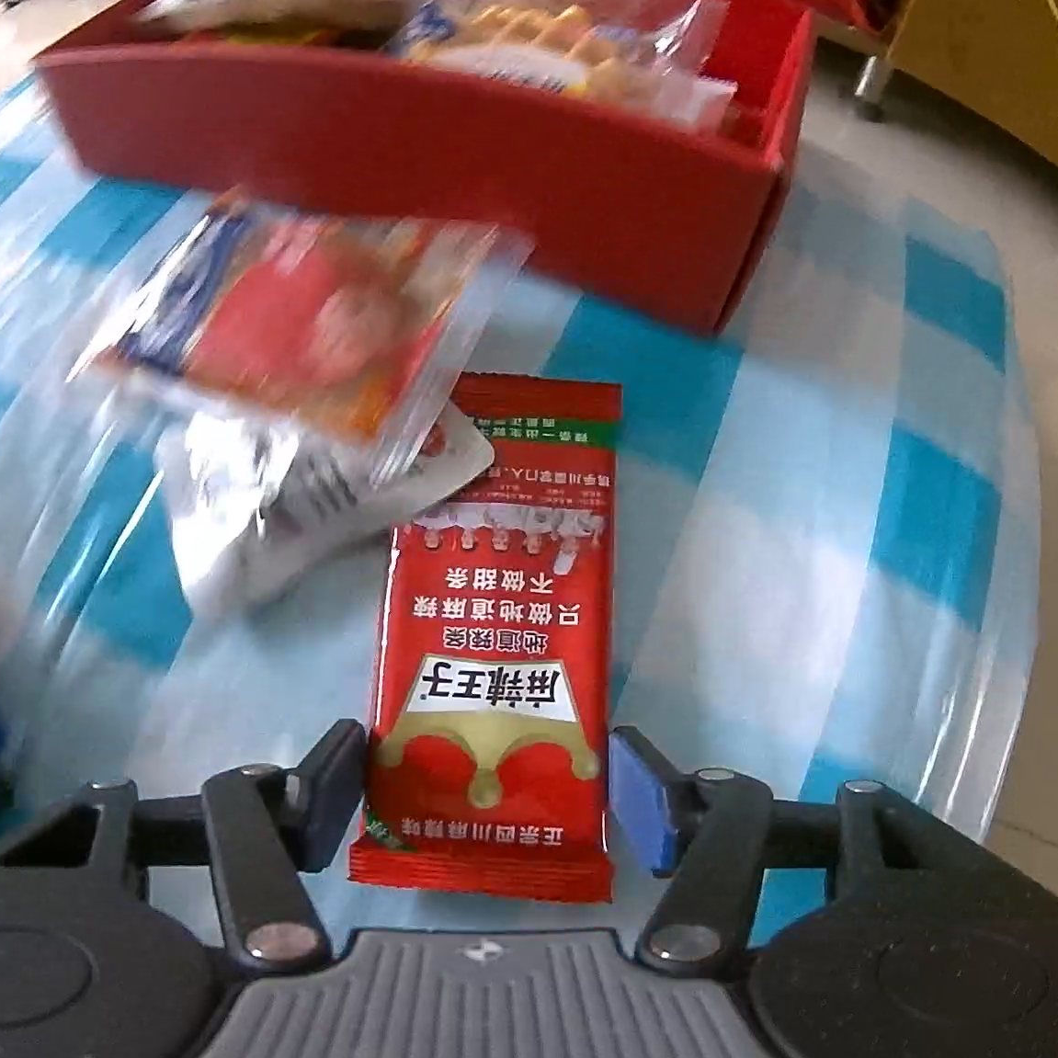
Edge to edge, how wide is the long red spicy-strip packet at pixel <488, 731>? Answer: About 5.0 centimeters.
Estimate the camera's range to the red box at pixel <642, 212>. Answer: About 16.7 centimeters.
